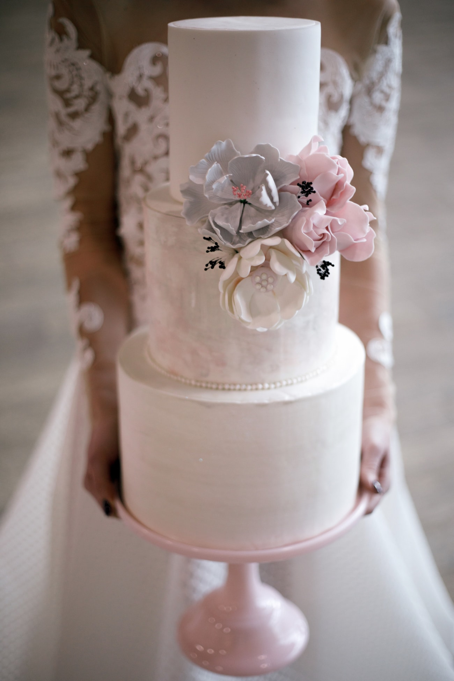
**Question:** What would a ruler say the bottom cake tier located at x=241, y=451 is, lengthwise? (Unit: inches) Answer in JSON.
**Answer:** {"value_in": 7.7}

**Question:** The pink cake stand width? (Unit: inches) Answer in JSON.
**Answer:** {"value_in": 8.7}

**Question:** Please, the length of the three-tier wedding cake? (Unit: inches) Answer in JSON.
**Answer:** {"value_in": 16.8}

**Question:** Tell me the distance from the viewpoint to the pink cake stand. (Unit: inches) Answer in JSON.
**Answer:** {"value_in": 38.0}

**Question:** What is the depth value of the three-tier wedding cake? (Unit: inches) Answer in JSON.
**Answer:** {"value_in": 30.0}

